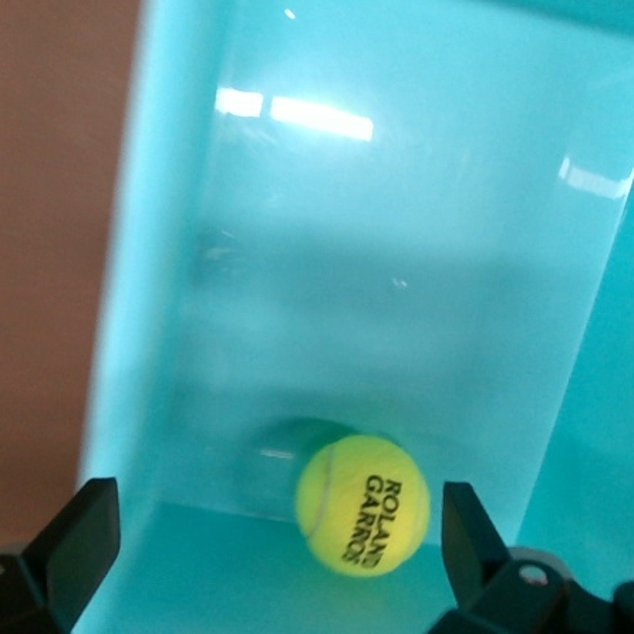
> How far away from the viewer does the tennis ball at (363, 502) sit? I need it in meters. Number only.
0.271
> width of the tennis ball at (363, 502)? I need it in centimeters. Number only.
6.8
